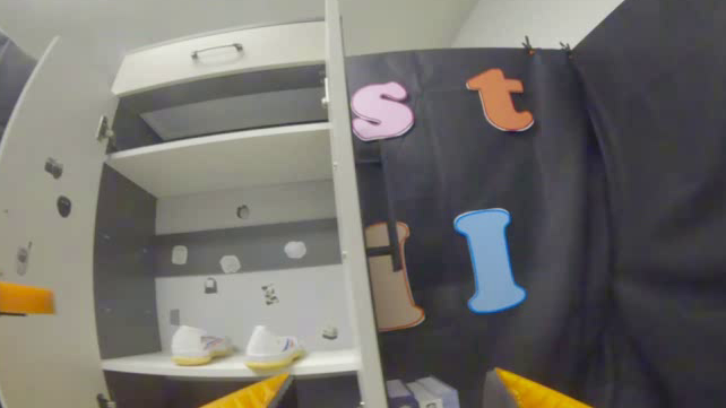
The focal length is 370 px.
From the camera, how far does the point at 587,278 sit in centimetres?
87.8

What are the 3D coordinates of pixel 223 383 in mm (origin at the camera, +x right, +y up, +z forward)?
(-330, -457, 692)

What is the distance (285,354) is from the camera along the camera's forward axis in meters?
0.49

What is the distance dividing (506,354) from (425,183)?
0.58 meters

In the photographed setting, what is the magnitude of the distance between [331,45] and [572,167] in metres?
0.88

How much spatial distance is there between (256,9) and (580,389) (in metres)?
2.59

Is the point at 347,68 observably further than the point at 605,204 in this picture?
Yes

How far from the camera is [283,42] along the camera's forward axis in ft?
2.34

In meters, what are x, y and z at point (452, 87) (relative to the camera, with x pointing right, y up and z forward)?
(0.288, 0.438, 1.114)

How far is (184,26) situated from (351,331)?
7.236 ft

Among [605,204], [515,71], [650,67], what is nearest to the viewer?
[650,67]

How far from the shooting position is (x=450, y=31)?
2265 mm

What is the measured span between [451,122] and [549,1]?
0.94 metres

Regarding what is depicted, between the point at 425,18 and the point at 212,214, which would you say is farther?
the point at 425,18

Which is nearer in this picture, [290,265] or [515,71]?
[290,265]

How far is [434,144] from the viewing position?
41.22 inches

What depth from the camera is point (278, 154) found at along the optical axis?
2.397ft

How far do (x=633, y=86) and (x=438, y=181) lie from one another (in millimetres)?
707

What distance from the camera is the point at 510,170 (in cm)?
100.1

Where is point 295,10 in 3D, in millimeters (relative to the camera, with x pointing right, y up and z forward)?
(-440, 1376, 1951)

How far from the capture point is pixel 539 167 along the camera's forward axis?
3.254 feet

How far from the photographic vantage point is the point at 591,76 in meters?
1.00

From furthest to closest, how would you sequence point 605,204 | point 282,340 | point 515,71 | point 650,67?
point 515,71, point 605,204, point 650,67, point 282,340
